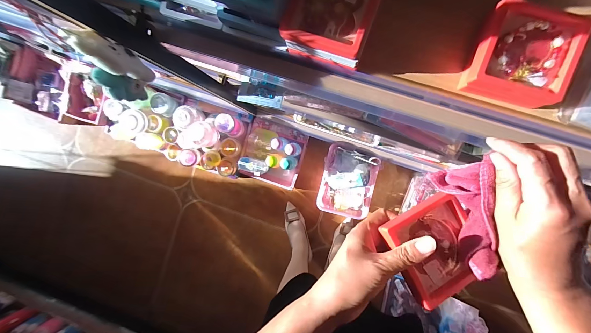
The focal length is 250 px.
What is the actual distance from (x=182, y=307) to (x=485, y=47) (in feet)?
4.407

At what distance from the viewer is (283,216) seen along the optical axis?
3.579ft

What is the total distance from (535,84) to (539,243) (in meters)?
0.177

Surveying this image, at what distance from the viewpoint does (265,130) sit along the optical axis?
1.035 metres

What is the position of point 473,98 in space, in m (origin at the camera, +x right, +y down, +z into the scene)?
(0.221, -0.084, 0.312)

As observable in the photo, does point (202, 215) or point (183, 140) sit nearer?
point (183, 140)

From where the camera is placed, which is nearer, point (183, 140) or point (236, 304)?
point (183, 140)

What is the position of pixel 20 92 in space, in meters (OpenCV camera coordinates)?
(-1.190, -0.318, 1.086)

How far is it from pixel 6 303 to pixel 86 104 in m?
1.004

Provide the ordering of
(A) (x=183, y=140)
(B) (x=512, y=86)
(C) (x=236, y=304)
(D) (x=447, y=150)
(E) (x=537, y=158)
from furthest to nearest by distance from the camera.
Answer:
(C) (x=236, y=304) → (A) (x=183, y=140) → (D) (x=447, y=150) → (B) (x=512, y=86) → (E) (x=537, y=158)

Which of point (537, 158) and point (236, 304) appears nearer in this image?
point (537, 158)

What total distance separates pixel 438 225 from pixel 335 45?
22.6 cm

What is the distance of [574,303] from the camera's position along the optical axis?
20.9 centimetres

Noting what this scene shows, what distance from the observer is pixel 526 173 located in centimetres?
21.2

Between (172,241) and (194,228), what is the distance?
127 millimetres

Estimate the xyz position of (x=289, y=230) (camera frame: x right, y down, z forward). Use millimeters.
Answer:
(-25, 265, 1040)

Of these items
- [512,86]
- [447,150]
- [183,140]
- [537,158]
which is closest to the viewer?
[537,158]

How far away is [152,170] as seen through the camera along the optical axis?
110.0 cm

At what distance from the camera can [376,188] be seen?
1.063m

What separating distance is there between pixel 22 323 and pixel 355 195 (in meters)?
1.494

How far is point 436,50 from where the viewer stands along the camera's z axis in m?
0.321

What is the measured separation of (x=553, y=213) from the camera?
7.73 inches

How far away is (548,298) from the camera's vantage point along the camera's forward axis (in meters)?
0.215
